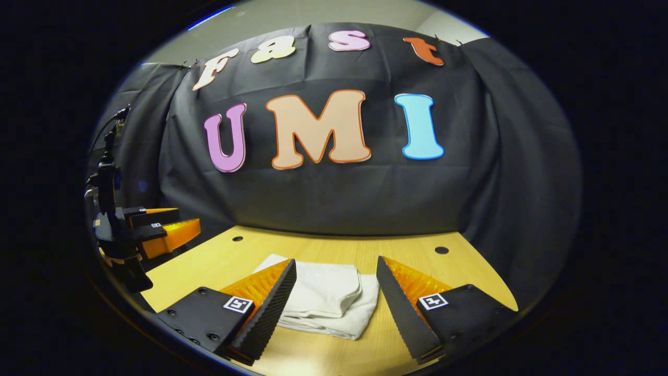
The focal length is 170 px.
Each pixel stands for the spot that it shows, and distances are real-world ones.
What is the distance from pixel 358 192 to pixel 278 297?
20.82 inches

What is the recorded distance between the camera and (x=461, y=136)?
453mm

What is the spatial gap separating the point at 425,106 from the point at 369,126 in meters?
0.23

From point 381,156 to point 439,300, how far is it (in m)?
0.54

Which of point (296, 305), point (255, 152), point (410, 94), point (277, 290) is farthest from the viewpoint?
point (255, 152)

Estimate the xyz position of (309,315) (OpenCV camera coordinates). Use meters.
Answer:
(-0.050, 0.277, 0.243)

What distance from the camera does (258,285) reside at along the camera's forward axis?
0.297 feet

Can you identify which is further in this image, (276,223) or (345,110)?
(276,223)

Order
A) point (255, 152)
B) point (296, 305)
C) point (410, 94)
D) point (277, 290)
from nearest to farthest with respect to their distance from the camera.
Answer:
point (277, 290) → point (296, 305) → point (410, 94) → point (255, 152)

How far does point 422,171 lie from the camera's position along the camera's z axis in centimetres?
53.0

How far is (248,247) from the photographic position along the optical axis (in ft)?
1.83

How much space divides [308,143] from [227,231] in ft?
2.04

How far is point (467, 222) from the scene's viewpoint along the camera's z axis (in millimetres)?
546

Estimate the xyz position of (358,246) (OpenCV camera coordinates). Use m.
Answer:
(0.086, 0.225, 0.581)

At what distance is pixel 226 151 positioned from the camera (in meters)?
0.61

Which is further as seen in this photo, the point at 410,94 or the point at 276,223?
the point at 276,223

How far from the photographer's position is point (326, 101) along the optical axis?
0.50 metres

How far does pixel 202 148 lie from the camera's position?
0.62 metres

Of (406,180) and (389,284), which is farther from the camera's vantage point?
(406,180)

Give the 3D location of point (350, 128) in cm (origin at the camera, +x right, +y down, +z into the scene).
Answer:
(5.3, -24.0, 52.0)

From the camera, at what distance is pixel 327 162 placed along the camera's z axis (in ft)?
1.88

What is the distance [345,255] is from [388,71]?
75.8 cm

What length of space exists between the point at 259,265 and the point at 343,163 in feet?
1.57
